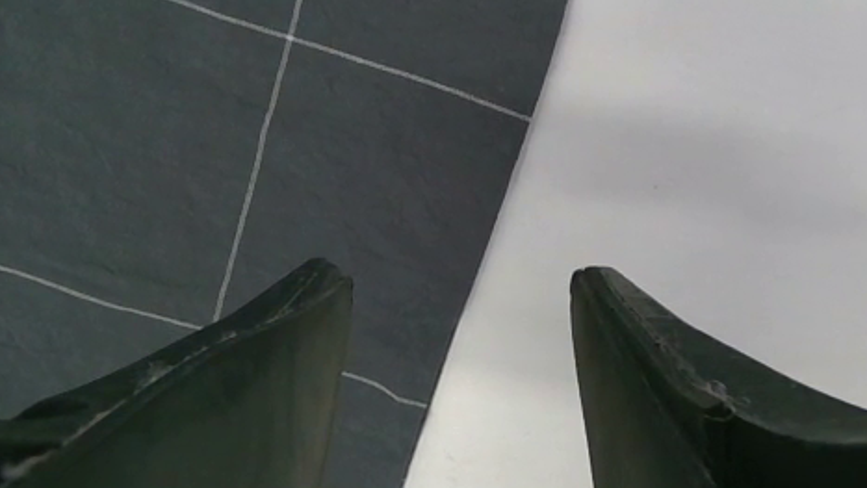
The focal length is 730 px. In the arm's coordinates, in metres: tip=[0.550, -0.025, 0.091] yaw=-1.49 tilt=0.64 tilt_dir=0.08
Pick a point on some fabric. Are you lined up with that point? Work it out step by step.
Fabric: pixel (171, 86)
Spot straight below the gripper: (462, 188)
Error right in the picture ≈ -0.087 m
Error up in the picture ≈ 0.031 m
Picture right, in the arm's axes = (cos(yaw), sin(yaw)) = (cos(-1.49), sin(-1.49)) = (0.081, -0.997)
Picture up, in the arm's axes = (-sin(yaw), cos(yaw)) = (0.997, 0.081)
Move = error right × picture right + error up × picture up = -0.087 × (0.081, -0.997) + 0.031 × (0.997, 0.081) = (0.024, 0.089) m
Goal = tip + move = (0.550, -0.025) + (0.024, 0.089) = (0.574, 0.064) m
Length of the move = √(0.024² + 0.089²) = 0.092 m
Lined up (within 0.02 m)? 0.092 ≥ 0.02, so no
